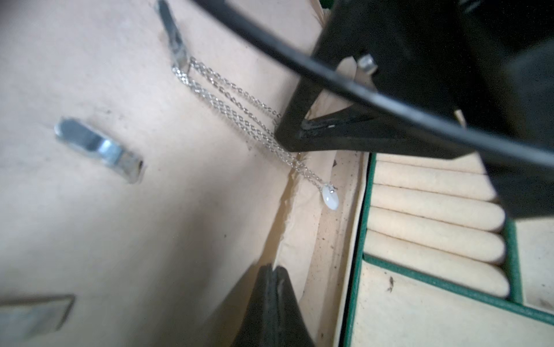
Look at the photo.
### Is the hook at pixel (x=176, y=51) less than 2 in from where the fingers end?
No

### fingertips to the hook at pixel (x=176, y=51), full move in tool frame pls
Left by 1.5 in, up by 3.6 in, forward by 0.9 in

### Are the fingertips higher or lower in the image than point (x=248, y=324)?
Higher

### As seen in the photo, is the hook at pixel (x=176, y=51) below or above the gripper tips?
Above

